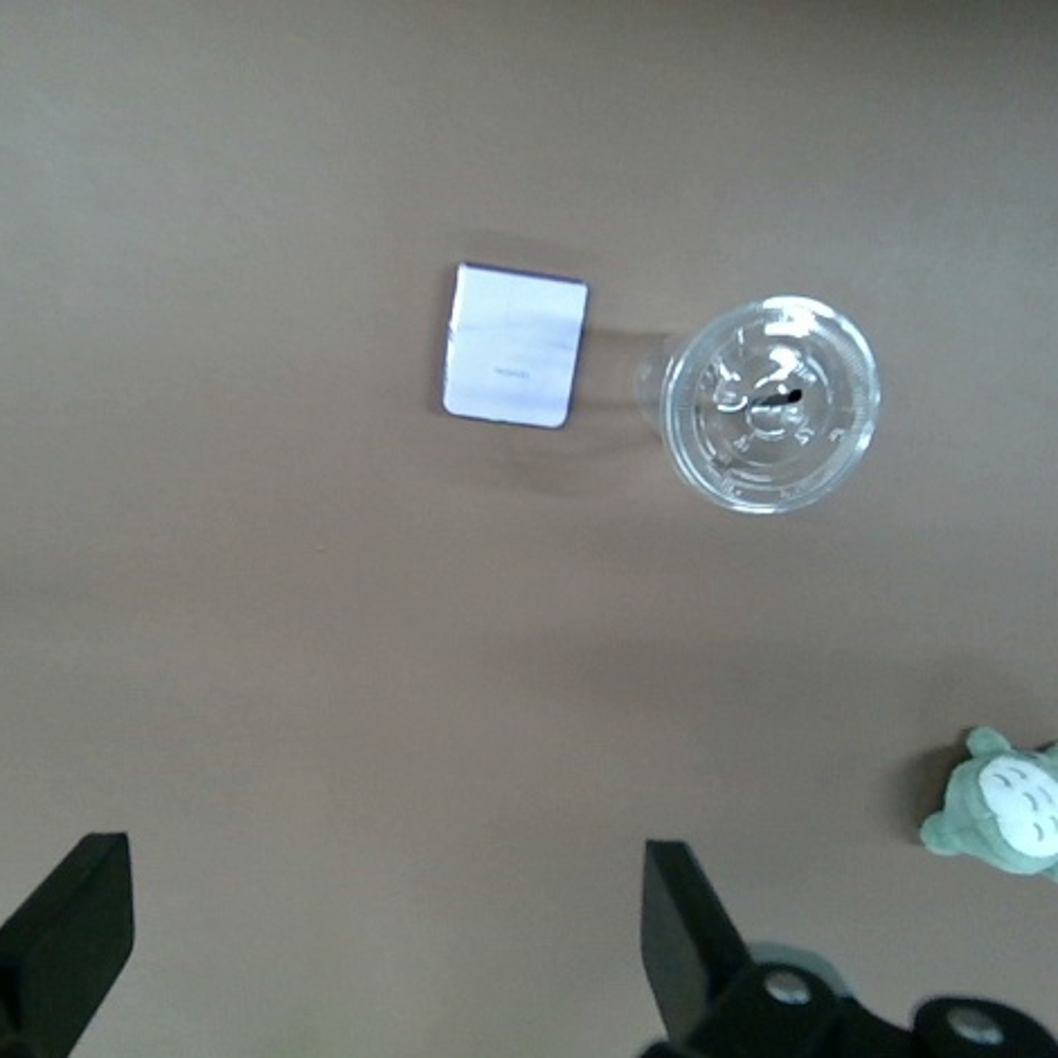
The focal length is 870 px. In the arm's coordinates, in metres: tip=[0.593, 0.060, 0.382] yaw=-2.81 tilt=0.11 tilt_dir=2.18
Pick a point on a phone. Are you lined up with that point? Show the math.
Phone: at (512, 347)
Going straight down, the gripper lands at: (410, 500)
Offset right in the picture ≈ 0.063 m
Offset up in the picture ≈ 0.093 m
Picture right, in the arm's axes = (cos(yaw), sin(yaw)) = (cos(-2.81), sin(-2.81)) = (-0.946, -0.326)
Picture up, in the arm's axes = (-sin(yaw), cos(yaw)) = (0.326, -0.946)
Move = offset right · picture right + offset up · picture up = 0.063 · (-0.946, -0.326) + 0.093 · (0.326, -0.946) = (-0.029, -0.109) m
Target = tip + move = (0.593, 0.060) + (-0.029, -0.109) = (0.564, -0.049) m
Length of the move = √((-0.029)² + (-0.109)²) = 0.113 m
Lined up (within 0.02 m)? 0.113 ≥ 0.02, so no
